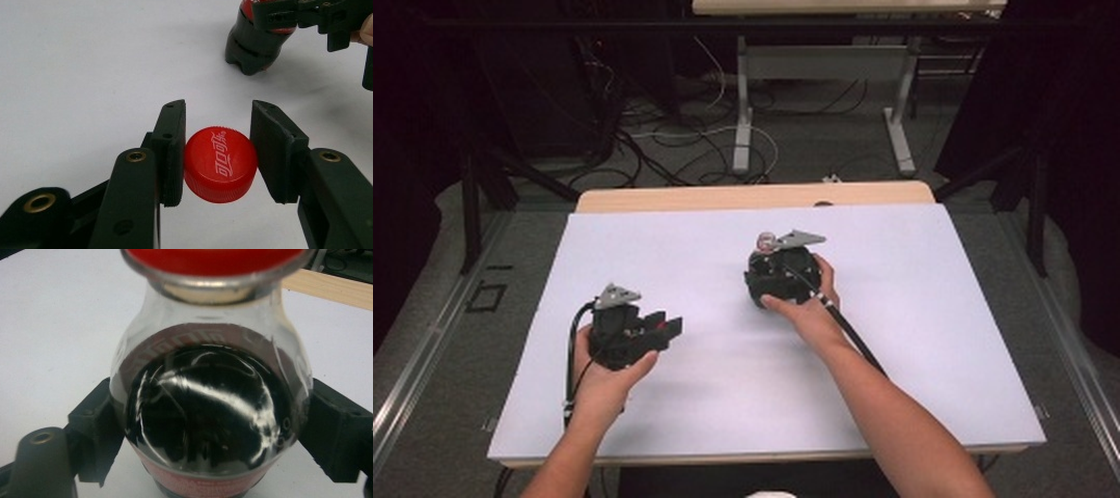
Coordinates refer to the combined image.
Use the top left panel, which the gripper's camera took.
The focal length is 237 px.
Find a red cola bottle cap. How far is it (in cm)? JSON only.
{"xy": [220, 165], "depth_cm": 9.2}
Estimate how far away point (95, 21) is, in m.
0.261
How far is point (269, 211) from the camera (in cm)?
20.1
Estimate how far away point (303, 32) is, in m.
0.355
